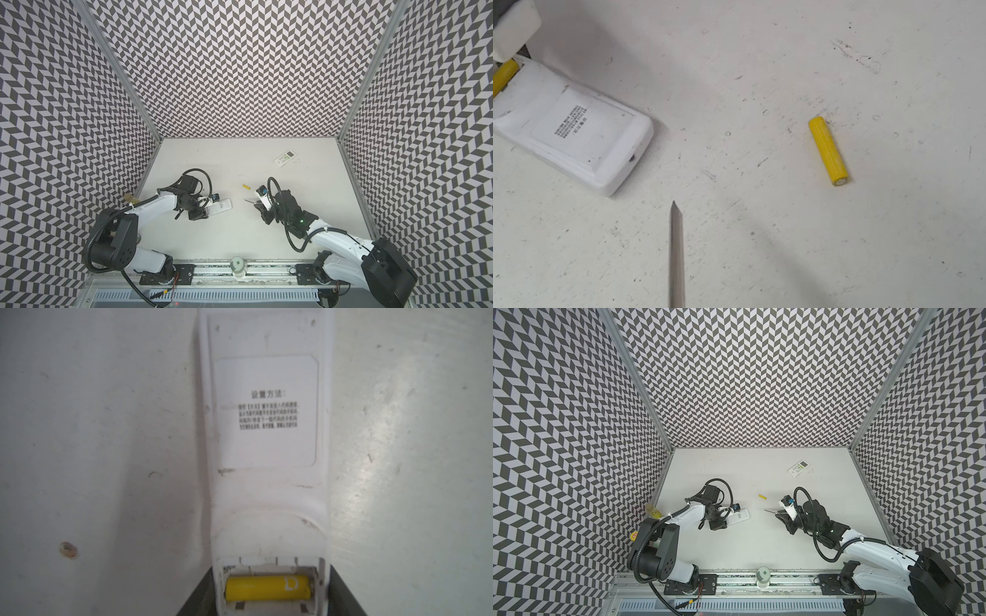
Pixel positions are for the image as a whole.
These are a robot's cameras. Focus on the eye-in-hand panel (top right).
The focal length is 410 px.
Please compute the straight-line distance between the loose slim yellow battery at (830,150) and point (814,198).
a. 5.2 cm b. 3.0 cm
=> b
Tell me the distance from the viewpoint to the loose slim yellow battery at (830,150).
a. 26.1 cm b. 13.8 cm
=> a
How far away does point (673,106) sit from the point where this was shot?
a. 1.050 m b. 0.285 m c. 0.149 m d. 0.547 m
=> b
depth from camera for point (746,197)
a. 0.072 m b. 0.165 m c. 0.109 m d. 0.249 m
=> d
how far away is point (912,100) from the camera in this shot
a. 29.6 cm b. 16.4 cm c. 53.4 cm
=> a
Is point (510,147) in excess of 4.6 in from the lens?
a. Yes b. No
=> a
